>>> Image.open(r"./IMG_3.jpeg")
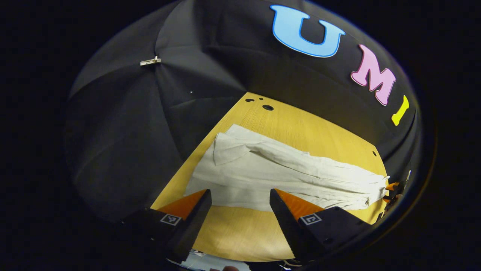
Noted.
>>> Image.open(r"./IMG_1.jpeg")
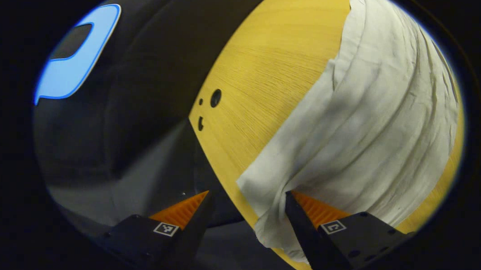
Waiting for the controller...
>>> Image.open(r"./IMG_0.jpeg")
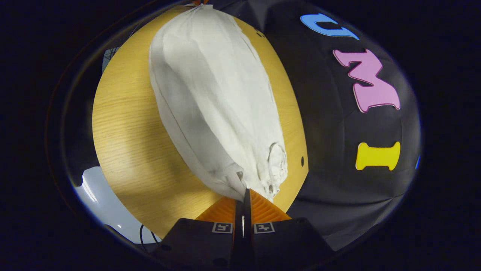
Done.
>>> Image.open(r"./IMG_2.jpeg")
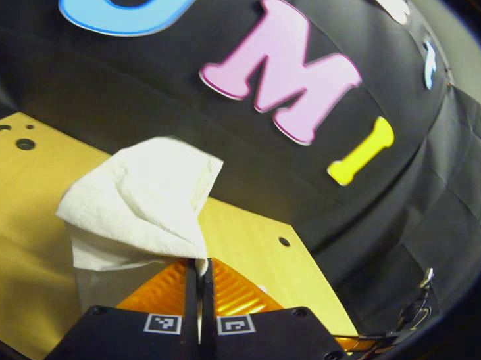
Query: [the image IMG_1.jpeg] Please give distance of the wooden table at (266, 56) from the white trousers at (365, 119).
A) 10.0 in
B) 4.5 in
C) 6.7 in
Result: A) 10.0 in
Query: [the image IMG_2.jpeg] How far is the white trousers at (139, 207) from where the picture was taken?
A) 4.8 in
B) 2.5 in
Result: A) 4.8 in
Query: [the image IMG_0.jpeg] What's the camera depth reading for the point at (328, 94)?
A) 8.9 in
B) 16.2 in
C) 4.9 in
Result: B) 16.2 in
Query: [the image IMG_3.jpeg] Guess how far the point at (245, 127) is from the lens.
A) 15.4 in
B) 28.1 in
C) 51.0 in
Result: A) 15.4 in
